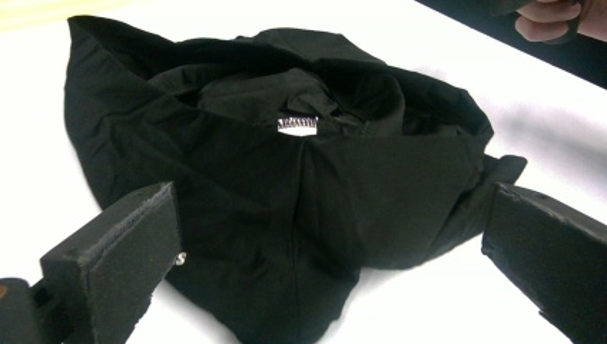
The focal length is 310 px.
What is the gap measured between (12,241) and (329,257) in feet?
0.496

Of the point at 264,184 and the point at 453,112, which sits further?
the point at 453,112

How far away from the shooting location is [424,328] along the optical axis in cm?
16.3

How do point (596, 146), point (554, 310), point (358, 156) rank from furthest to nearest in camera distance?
point (596, 146) > point (358, 156) > point (554, 310)

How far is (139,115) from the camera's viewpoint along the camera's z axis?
172 mm

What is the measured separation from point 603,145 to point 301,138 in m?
0.375

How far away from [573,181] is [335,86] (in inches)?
9.51

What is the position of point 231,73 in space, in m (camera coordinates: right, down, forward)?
(-0.050, -0.067, 0.212)

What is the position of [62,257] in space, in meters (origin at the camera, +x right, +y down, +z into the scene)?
(-0.040, 0.014, 0.051)

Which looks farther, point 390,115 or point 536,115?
point 536,115

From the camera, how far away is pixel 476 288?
0.607ft

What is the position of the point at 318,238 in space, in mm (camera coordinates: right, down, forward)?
(7, 30, 142)

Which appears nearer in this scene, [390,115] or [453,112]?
[390,115]

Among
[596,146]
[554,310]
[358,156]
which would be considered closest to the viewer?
[554,310]

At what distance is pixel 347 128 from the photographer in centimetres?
16.4

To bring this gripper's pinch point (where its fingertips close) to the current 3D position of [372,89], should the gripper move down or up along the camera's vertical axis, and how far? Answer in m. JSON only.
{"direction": "up", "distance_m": 0.059}

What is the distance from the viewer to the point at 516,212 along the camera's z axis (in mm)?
76

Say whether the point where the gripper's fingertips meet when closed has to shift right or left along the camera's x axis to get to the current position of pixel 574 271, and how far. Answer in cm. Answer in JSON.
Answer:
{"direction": "right", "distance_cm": 4.6}

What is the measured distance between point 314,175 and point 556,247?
84 mm

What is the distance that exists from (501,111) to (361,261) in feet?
0.934

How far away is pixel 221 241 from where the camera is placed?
0.471 ft

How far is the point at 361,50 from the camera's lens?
23.5 centimetres

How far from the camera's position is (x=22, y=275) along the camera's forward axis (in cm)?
13.9

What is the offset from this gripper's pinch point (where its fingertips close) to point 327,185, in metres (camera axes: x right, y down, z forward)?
(0.000, -0.002, 0.020)

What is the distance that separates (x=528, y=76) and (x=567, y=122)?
8.8 cm

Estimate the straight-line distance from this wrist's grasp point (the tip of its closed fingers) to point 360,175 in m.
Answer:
0.028

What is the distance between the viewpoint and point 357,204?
13.7 centimetres
